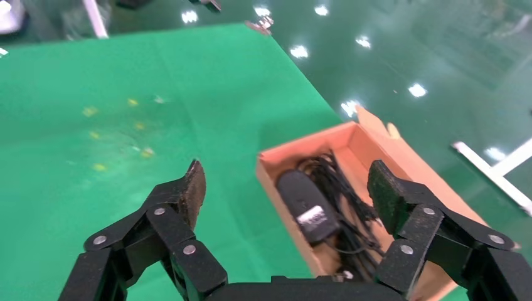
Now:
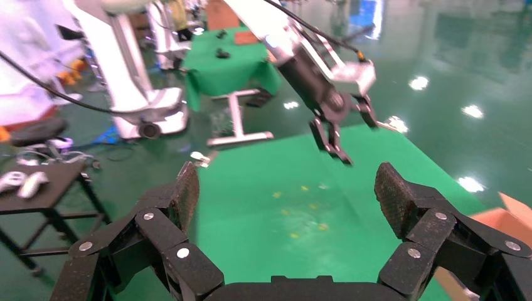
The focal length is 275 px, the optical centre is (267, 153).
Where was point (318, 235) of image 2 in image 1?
[137, 164]
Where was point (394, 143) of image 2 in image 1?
[262, 49]
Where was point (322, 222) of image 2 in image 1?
[146, 147]
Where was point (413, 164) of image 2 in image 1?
[277, 74]
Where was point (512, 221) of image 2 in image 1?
[361, 134]
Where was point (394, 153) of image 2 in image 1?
[259, 61]
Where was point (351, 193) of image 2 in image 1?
[195, 108]
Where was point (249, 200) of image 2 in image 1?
[40, 120]
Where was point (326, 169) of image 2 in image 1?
[169, 77]
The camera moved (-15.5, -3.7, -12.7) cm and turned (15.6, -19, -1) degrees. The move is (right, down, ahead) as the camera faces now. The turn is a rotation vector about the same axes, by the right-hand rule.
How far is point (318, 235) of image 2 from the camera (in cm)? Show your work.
Match in image 1: (137, 164)
Lens distortion: small
Corrected for the turn = (137, 164) rotated by (-15.6, 19, 1) degrees = (233, 236)
Shift in x = 233 - 318 = -85 px
Pixels from centre = 233 - 267 = -34 px
Depth = (focal length * move right - pixels from centre * move ahead) / shift = (275 * (-15.5) - (-34) * (-12.7)) / (-85) = (-4262.5 - 431.8) / (-85) = -4694.3 / (-85) = 55.2 cm
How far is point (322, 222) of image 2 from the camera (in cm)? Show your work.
Match in image 1: (146, 147)
Lens distortion: small
Corrected for the turn = (146, 147) rotated by (-15.6, 19, 1) degrees = (242, 220)
Shift in x = 242 - 322 = -80 px
Pixels from centre = 242 - 267 = -25 px
Depth = (focal length * move right - pixels from centre * move ahead) / shift = (275 * (-15.5) - (-25) * (-12.7)) / (-80) = (-4262.5 - 317.5) / (-80) = -4580 / (-80) = 57.2 cm
